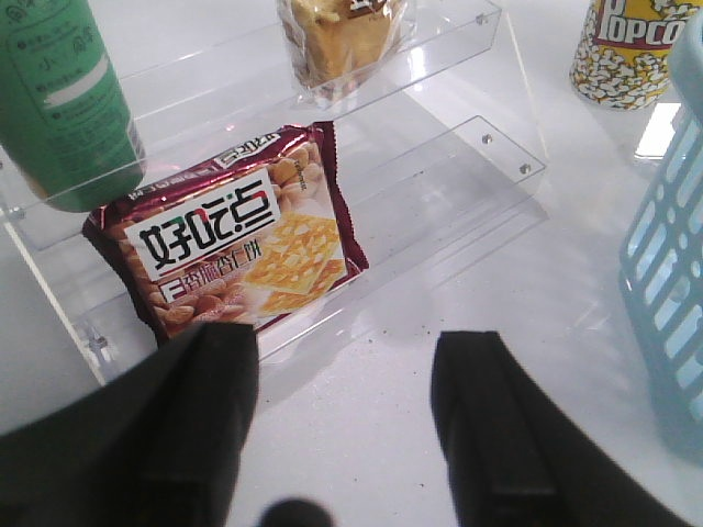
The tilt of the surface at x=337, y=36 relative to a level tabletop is 81 deg.
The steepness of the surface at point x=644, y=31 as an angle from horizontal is 84 deg.
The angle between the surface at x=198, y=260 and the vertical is 19 deg.
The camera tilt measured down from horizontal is 55 deg.
